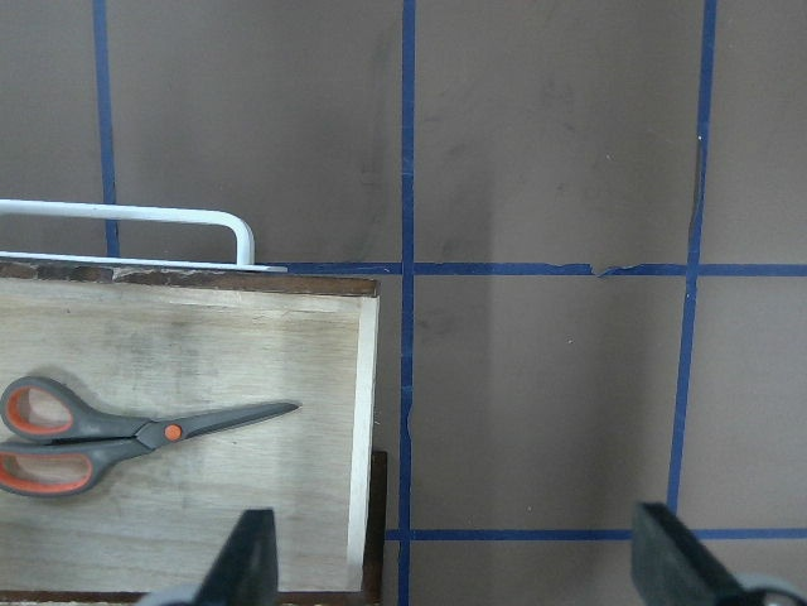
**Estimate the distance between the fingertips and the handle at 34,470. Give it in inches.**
12.9

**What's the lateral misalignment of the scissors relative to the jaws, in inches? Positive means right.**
-8.5

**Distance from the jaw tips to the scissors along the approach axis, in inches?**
8.0

